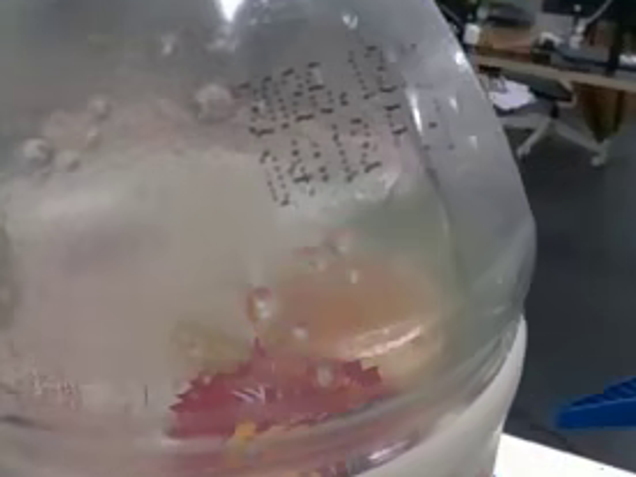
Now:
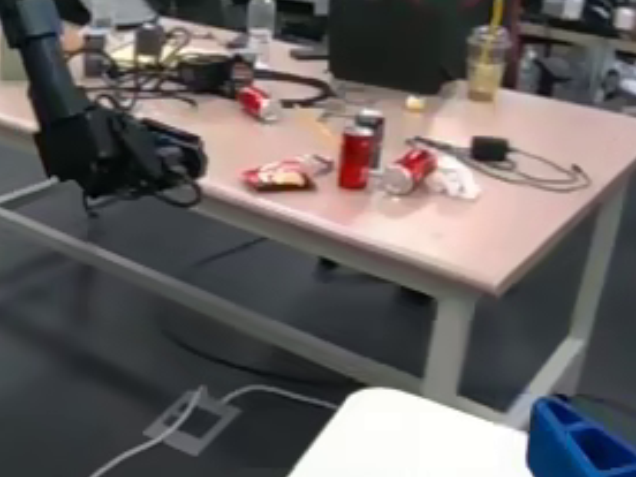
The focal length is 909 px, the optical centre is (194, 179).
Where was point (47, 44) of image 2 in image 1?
out of view
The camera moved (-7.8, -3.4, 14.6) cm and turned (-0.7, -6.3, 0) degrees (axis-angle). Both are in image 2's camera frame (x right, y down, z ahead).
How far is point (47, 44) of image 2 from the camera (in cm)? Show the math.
Same point in image 1: out of view, so can't triangulate
Estimated depth ≈ 60.9 cm
